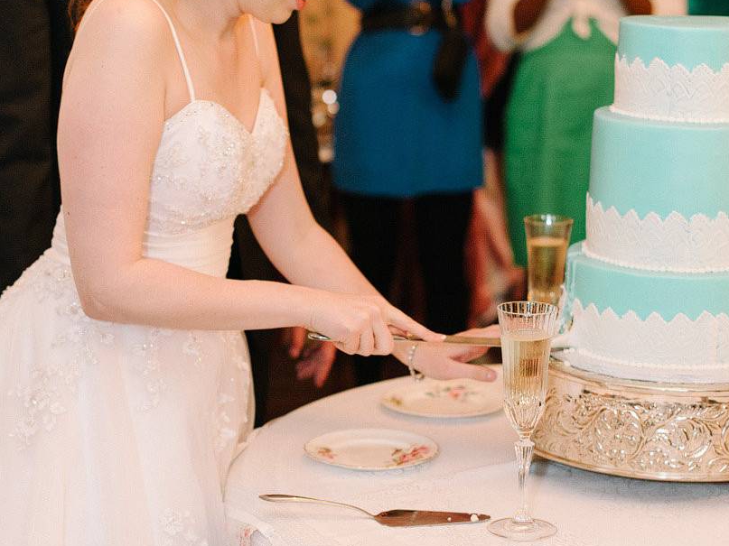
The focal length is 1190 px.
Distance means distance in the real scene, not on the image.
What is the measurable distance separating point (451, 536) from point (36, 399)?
66cm

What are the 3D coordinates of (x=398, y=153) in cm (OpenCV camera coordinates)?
(12, -41, 408)

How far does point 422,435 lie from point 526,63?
2.39 meters

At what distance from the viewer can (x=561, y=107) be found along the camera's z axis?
157 inches

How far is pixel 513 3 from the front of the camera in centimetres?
398

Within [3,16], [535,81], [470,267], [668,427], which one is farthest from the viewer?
[470,267]

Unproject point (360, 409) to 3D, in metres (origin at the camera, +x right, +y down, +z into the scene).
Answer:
(-0.01, 0.24, 2.13)

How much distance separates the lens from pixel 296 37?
2.83 metres

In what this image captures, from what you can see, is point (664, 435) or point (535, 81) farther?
point (535, 81)

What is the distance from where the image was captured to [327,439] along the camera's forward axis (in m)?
1.93

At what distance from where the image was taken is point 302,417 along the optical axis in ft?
6.82

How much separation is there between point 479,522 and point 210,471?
1.36ft

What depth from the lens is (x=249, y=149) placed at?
77.0 inches

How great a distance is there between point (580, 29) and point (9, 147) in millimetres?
2192

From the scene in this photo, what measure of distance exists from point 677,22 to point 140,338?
94 cm

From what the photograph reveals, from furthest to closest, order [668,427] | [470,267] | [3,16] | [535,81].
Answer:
[470,267]
[535,81]
[3,16]
[668,427]

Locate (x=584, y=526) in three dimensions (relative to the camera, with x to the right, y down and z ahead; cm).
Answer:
(30, 35, 163)

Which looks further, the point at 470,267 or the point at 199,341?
the point at 470,267

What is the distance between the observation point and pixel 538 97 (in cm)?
404

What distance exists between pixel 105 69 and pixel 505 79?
3.04 m

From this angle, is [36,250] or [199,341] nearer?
[199,341]

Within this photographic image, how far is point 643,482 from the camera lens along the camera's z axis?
1.80m

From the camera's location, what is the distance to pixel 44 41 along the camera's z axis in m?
2.39
